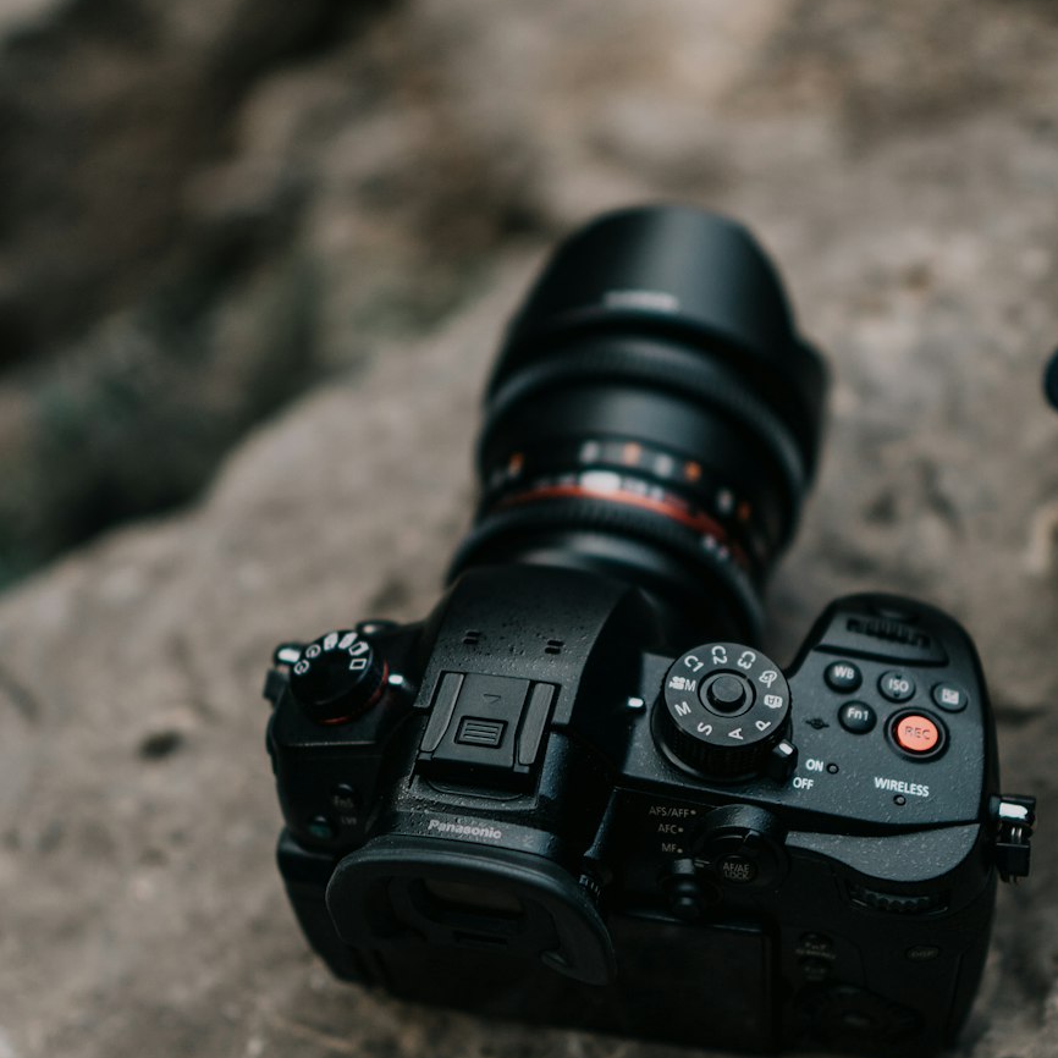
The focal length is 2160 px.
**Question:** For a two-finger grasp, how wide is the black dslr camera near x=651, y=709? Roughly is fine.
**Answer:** Probably around 0.14 meters.

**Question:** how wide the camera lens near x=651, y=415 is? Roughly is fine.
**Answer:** 0.07 meters, roughly.

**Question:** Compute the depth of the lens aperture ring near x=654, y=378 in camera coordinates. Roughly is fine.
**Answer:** 0.49 meters or so.

